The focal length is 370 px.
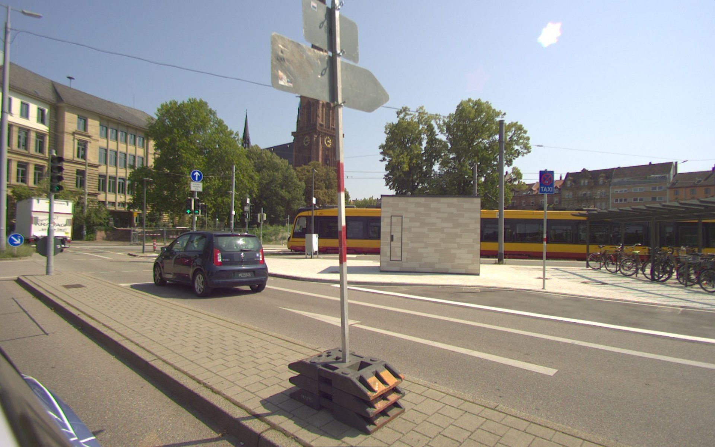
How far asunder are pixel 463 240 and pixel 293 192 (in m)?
55.9

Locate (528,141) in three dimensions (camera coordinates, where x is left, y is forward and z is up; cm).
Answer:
(-2395, 5040, 1067)

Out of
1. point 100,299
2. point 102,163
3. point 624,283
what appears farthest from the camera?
point 102,163

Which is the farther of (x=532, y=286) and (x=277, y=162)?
(x=277, y=162)

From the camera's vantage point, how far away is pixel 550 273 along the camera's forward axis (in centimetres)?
1550

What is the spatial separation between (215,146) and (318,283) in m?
48.5

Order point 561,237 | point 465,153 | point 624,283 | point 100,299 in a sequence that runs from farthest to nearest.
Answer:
point 465,153 > point 561,237 > point 624,283 > point 100,299

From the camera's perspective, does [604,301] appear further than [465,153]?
No

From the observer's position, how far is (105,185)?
61793mm

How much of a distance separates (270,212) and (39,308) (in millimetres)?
58065

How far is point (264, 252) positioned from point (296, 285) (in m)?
3.48

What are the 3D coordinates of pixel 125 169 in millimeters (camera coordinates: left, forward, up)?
(39800, 65352, 9051)

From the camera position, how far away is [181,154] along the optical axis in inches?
2021

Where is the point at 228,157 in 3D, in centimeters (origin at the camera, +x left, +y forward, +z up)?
(1795, 5384, 918)

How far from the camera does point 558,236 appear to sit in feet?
86.8

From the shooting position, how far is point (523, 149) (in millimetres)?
52258

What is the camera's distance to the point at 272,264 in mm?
8094

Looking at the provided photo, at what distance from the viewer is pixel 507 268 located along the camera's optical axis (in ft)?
56.3

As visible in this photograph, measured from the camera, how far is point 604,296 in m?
9.36

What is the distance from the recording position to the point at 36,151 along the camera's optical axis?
52620mm

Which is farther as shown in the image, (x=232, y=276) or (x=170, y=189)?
(x=170, y=189)

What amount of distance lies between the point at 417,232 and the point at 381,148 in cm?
4674

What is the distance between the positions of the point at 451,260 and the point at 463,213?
1753 millimetres
